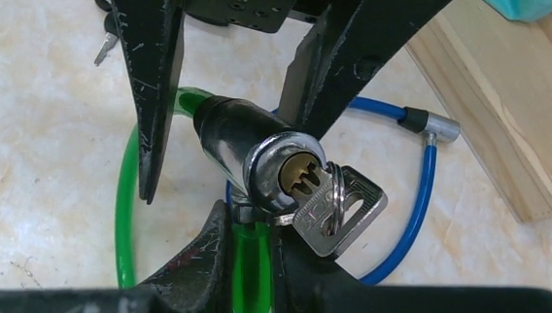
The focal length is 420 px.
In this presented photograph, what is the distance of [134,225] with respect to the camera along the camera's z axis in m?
0.319

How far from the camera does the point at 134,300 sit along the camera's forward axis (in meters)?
0.037

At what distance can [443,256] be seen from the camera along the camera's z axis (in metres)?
0.404

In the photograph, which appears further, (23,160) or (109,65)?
(109,65)

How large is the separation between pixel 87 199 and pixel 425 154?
0.312 m

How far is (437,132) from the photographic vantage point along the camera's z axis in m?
0.424

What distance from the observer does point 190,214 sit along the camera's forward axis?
1.104 feet

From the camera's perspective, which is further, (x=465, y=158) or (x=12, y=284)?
(x=465, y=158)

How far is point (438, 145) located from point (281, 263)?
0.391 m

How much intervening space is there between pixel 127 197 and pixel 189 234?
56 millimetres

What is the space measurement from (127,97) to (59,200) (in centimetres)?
9.8

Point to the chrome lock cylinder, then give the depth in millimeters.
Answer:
(245, 136), 103 millimeters

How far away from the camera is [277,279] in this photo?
9.4 centimetres

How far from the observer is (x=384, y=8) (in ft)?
0.348

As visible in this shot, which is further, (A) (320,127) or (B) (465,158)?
(B) (465,158)

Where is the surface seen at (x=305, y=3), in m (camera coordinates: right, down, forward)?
(0.011, -0.059, 0.161)

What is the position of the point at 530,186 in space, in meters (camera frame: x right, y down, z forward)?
(0.253, 0.030, 0.418)

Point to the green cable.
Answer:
(250, 294)

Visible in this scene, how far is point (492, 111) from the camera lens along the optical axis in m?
0.417
